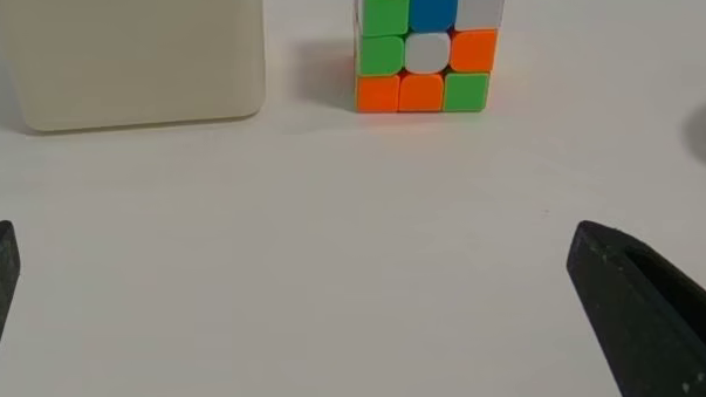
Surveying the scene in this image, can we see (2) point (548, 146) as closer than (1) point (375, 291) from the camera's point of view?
No

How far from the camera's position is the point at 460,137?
329mm

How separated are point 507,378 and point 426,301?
0.038m

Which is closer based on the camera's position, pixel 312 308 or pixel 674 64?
pixel 312 308

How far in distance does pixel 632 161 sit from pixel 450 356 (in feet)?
0.429

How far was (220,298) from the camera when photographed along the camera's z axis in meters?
0.251

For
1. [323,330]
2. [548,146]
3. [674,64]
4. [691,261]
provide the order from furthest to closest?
1. [674,64]
2. [548,146]
3. [691,261]
4. [323,330]

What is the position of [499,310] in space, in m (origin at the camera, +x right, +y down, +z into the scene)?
(0.046, 0.036, 0.250)

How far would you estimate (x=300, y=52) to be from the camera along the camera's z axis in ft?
1.285

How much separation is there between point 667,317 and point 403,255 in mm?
169

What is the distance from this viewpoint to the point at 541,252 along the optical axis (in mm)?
273

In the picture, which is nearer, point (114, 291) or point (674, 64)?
point (114, 291)

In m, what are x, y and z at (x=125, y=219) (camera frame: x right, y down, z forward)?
(-0.088, 0.008, 0.284)

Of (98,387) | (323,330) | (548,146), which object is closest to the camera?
(98,387)

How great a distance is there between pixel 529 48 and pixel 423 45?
91 mm

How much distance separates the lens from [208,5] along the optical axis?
0.302 meters

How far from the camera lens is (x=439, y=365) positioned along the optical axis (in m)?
0.231

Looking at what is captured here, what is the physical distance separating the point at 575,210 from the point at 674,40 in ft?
0.500

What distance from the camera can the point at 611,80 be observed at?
1.211 ft

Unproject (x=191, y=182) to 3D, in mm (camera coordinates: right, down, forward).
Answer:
(-66, -7, 304)

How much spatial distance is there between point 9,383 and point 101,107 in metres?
0.146

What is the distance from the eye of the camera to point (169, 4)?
299 mm

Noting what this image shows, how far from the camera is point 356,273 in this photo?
26.2 cm
